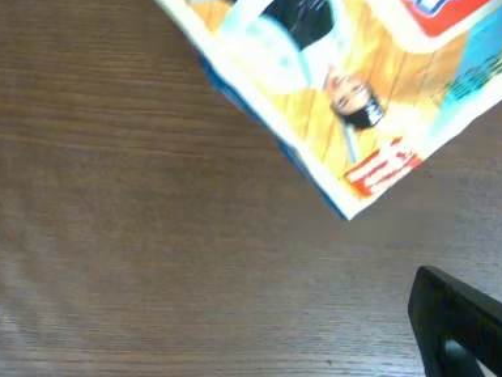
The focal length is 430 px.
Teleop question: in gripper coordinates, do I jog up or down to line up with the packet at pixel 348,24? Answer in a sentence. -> Go up.
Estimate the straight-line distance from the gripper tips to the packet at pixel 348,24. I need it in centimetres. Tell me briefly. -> 11.1 centimeters, roughly.
